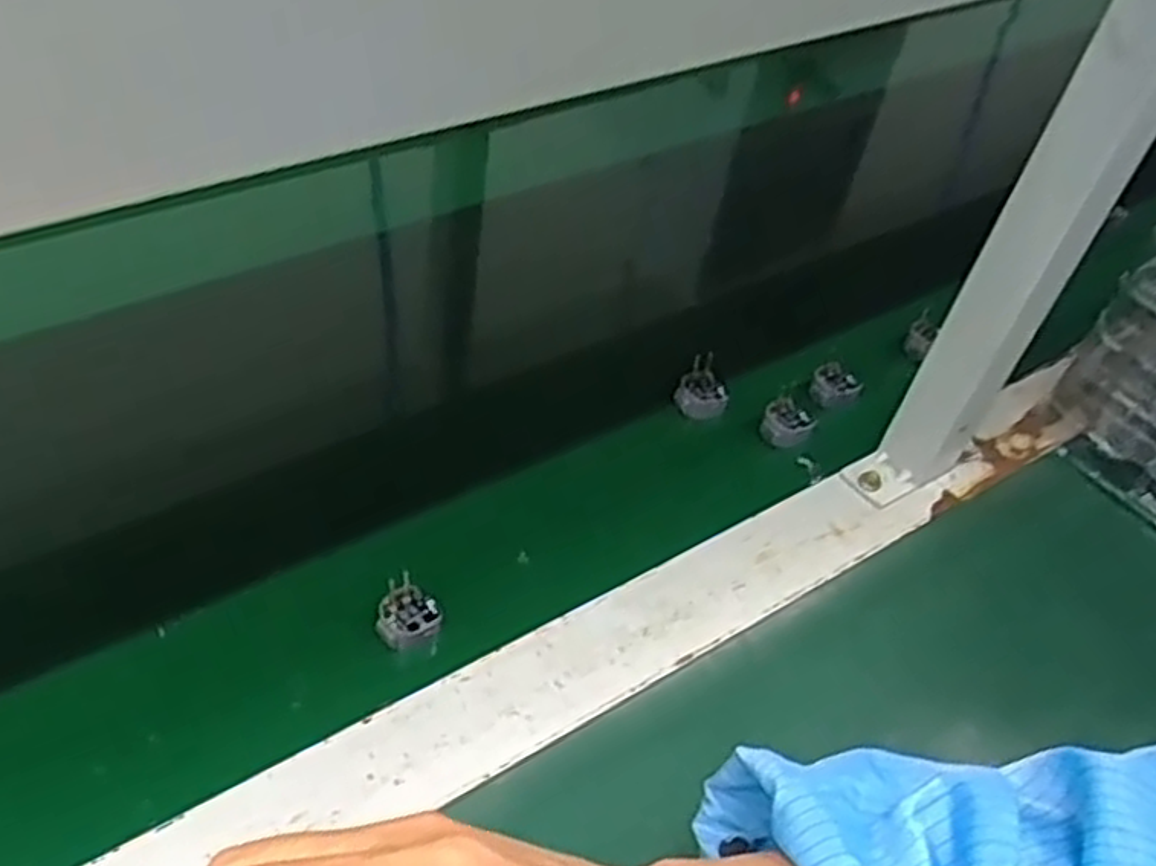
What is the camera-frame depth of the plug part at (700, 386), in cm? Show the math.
Edges: (701, 353), (701, 421)
Physical size across the line of sight ≈ 3.8 cm
Size in pixels = 421 - 353 = 68 px
Focal length ≈ 1040 px
Depth = focal length × physical size / size in pixels = 1040 × 3.8 / 68 = 58.1 cm
